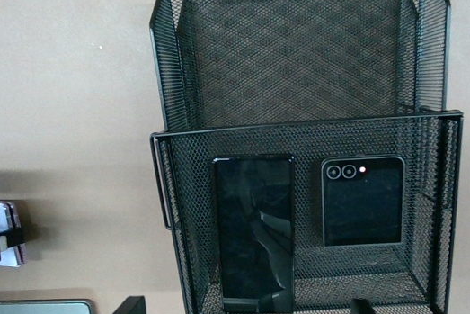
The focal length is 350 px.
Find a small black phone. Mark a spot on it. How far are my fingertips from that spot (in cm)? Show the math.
Where the fingertips would meet: at (251, 307), depth ≈ 16.4 cm
Small black phone: at (255, 185), depth ≈ 30.5 cm
Forward = object depth - fingertip depth = 30.5 - 16.4 = 14.1 cm
Right of the fingertips ≈ -0.6 cm
Down from the fingertips ≈ -5.5 cm
Total distance = sqrt(forward^2 + right^2 + down^2) = sqrt(14.1^2 + (-0.6)^2 + (-5.5)^2) = 15.1 cm
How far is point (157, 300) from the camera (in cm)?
49.1
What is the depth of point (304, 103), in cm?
41.9
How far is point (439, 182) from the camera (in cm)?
31.1
